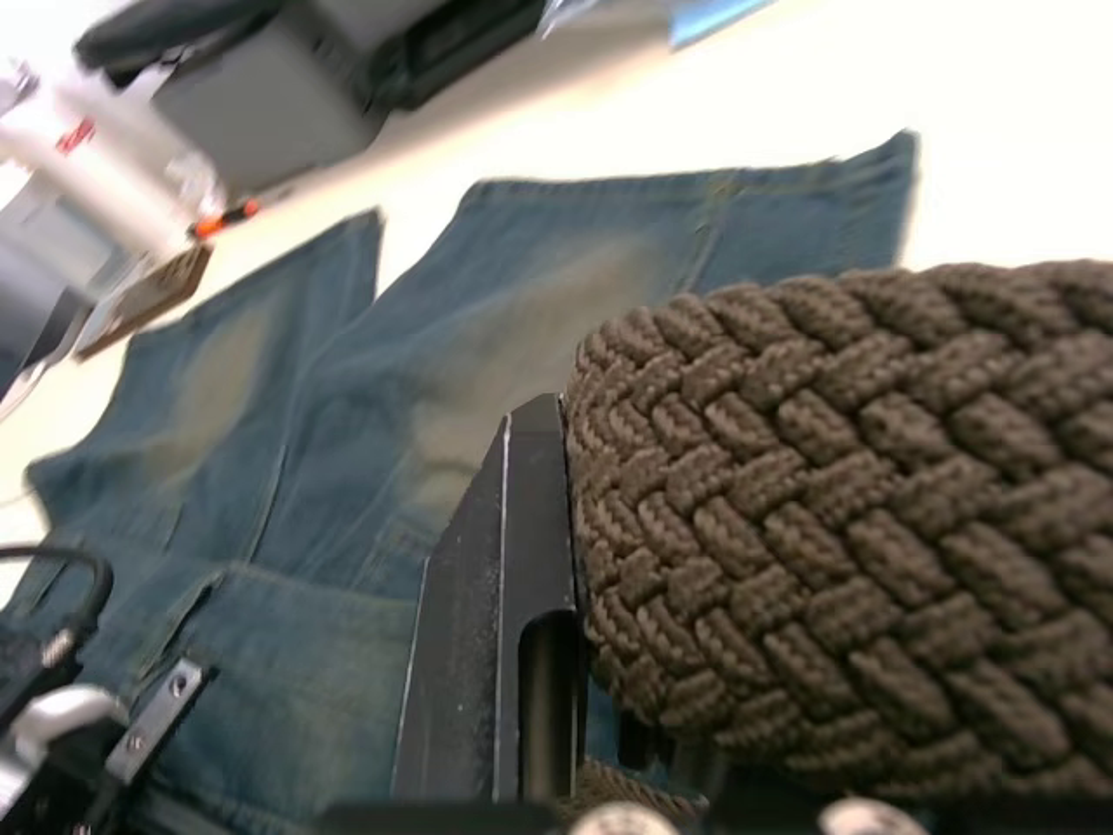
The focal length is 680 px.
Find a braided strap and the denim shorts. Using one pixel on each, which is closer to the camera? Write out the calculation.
Braided strap: pixel (844, 482), depth ~ 5.7 cm
Denim shorts: pixel (268, 479), depth ~ 35.7 cm
Comparison: 5.7 < 35.7
Closer: braided strap
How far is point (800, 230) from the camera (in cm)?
27.1
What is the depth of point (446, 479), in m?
0.283
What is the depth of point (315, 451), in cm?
34.7
